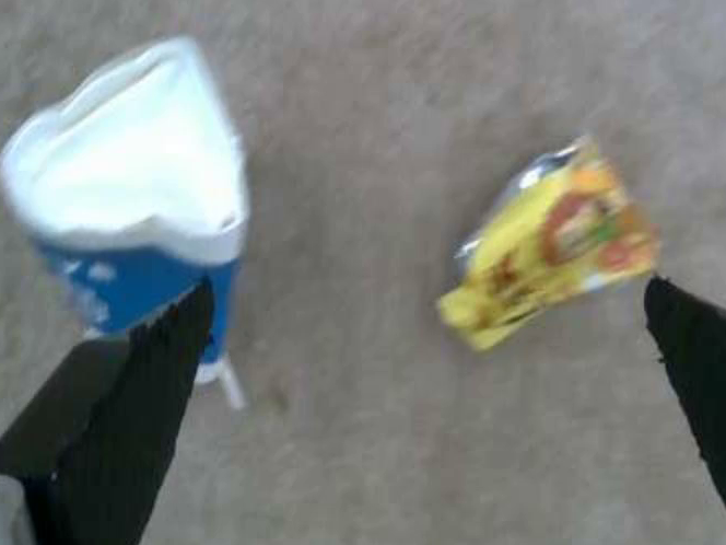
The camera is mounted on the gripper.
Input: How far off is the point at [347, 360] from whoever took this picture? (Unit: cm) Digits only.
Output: 24
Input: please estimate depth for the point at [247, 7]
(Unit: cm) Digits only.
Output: 26
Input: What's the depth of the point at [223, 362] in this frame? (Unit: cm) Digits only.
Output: 24
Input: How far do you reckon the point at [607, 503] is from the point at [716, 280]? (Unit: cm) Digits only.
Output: 10
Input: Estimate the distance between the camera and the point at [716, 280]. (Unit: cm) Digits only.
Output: 26
